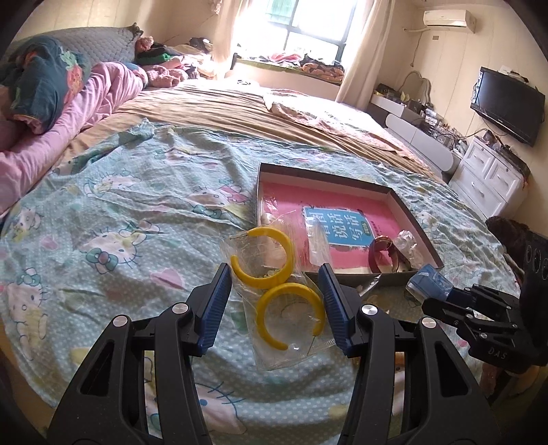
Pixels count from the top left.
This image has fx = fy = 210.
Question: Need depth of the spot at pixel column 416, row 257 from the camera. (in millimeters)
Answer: It's roughly 275 millimeters from the lens.

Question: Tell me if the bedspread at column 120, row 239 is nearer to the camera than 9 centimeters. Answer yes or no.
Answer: No.

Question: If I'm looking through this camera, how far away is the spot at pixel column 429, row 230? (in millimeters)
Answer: The spot at pixel column 429, row 230 sits about 373 millimeters away.

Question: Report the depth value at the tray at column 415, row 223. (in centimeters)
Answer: 34.1 centimeters or so.

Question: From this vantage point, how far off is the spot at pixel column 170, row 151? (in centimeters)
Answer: Around 42.0 centimeters.

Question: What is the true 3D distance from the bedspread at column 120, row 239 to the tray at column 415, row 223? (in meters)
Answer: I get 0.488 meters.

